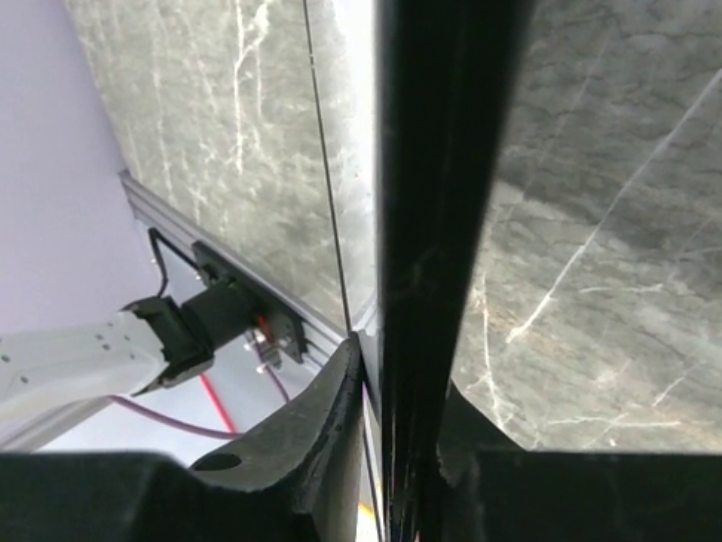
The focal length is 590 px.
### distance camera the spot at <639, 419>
Looks like 11.9 in.

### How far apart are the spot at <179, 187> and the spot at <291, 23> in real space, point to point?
About 13.8 in apart.

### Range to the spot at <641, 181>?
9.3 in.

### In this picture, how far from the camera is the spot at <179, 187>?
It's 26.5 in away.

